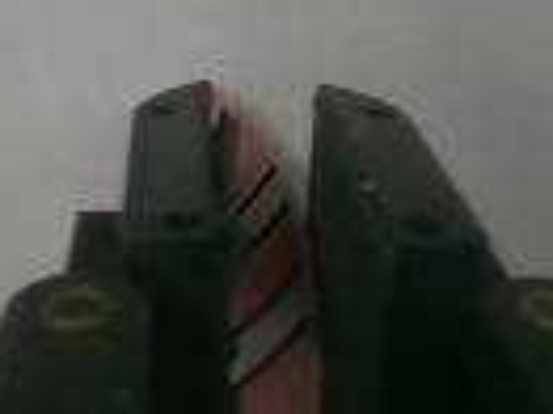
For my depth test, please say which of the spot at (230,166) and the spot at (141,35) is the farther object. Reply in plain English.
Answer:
Between the spot at (230,166) and the spot at (141,35), the object deeper in the scene is the spot at (141,35).
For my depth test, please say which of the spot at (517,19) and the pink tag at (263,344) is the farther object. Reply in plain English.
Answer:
Between the spot at (517,19) and the pink tag at (263,344), the object deeper in the scene is the spot at (517,19).
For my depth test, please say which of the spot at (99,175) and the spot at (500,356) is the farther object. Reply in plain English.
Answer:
Between the spot at (99,175) and the spot at (500,356), the object deeper in the scene is the spot at (99,175).
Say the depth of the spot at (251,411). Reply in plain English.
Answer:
The spot at (251,411) has a depth from the camera of 9.4 centimetres.
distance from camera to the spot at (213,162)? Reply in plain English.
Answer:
The distance from the camera to the spot at (213,162) is 9.0 centimetres.
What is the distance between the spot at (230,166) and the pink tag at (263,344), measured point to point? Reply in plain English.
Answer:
Taking depth into account, the spot at (230,166) and the pink tag at (263,344) are 1.8 centimetres apart.
